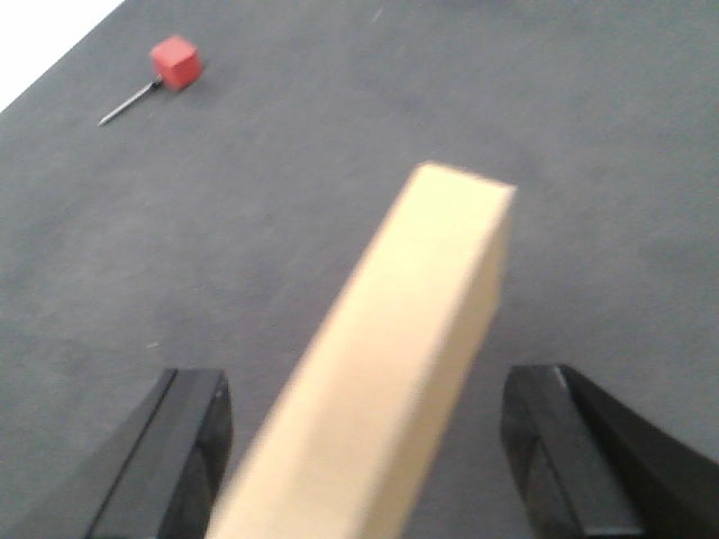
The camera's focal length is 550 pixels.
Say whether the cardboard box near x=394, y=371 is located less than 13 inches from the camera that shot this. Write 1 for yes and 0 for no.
1
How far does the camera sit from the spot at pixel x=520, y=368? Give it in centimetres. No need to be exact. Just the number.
11
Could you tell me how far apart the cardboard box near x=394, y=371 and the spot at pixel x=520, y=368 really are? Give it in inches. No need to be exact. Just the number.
6
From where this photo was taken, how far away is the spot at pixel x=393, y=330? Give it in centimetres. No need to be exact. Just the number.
27
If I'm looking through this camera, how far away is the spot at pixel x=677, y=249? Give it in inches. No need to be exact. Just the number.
17
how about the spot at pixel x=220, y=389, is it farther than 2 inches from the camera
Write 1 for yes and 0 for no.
1
